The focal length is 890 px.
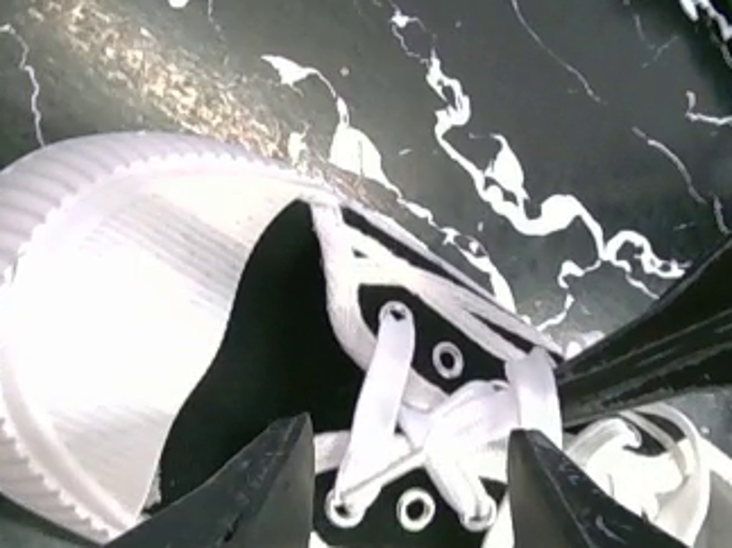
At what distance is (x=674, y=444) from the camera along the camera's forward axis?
0.656 ft

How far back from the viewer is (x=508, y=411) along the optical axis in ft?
0.60

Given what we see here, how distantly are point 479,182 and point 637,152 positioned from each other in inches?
3.51

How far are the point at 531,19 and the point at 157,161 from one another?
0.17m

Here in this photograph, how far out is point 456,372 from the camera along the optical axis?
0.670 feet

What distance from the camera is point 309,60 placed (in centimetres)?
24.7

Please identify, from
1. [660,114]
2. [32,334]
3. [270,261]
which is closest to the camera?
[32,334]

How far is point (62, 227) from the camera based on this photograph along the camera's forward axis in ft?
0.54

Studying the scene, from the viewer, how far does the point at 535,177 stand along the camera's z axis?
0.985ft

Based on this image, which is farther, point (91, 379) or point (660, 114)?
point (660, 114)

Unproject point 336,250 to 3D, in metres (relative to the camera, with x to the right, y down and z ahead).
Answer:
(-0.006, -0.005, 0.195)

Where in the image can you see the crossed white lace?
(436, 460)

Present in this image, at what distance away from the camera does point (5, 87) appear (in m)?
0.20

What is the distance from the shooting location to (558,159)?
12.10 inches

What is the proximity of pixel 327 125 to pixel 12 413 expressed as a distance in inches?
4.86

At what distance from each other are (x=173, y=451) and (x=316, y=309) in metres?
0.04

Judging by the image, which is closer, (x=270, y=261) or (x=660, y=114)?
(x=270, y=261)

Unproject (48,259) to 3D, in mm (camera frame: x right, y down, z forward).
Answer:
(-57, -2, 163)
